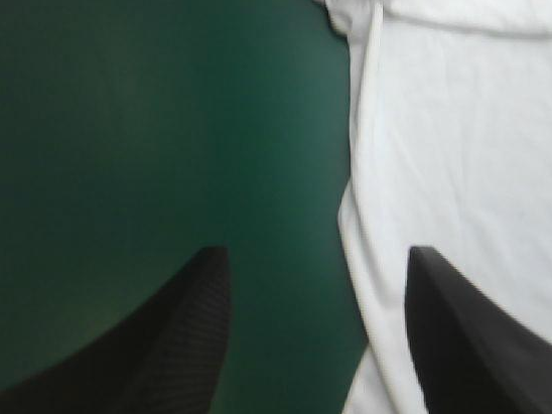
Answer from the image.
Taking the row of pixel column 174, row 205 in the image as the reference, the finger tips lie below it.
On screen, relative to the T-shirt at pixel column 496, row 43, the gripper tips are lower.
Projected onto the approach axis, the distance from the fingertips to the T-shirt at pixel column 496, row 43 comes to 33 centimeters.
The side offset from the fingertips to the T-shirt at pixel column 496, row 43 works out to 15 centimeters right.
